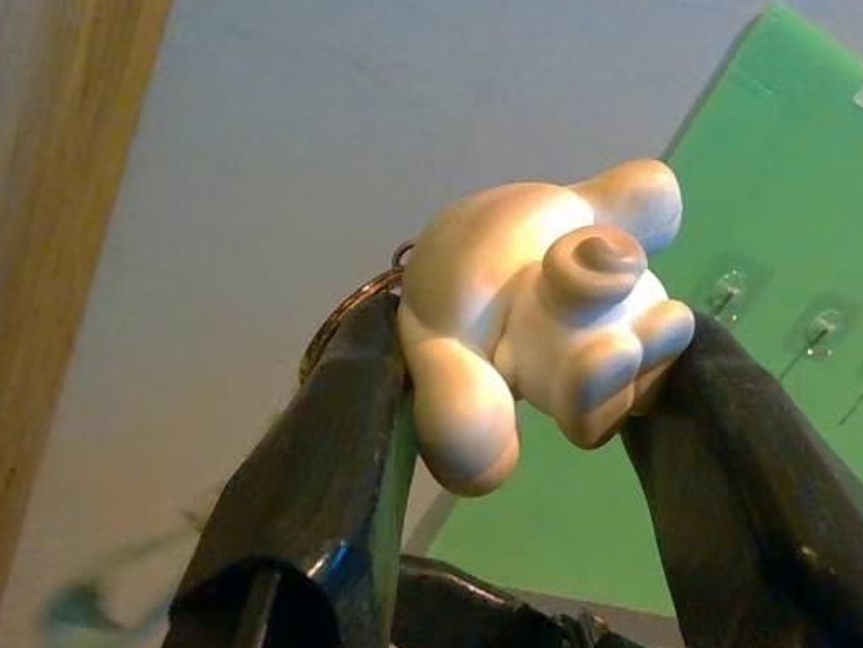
Q1. Is the figurine's width bigger than 16 mm? Reply YES or NO.
A1. YES.

Q2. Please tell me the depth of the figurine as seen from the camera.
A2. Around 81 mm.

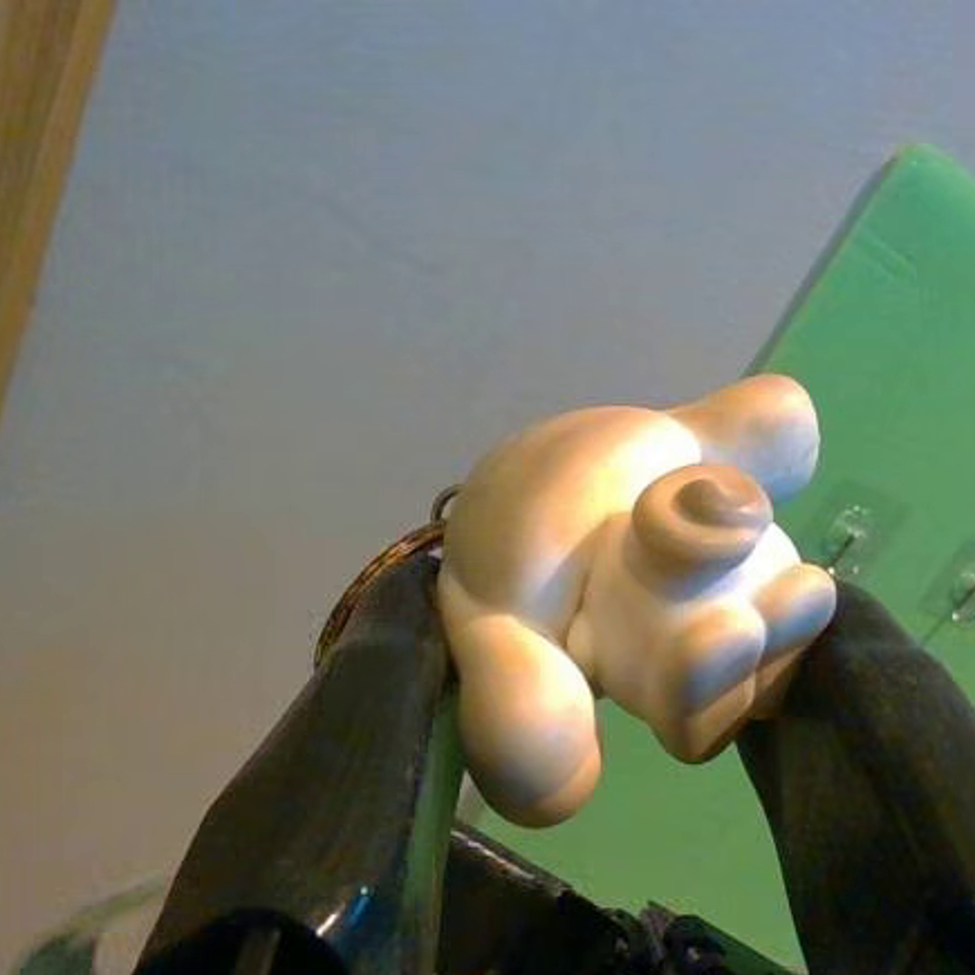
Q3. Is the white figurine keychain's width bigger than 20 mm? Reply YES or NO.
A3. YES.

Q4. Please tell me the depth of the white figurine keychain as seen from the camera.
A4. Around 82 mm.

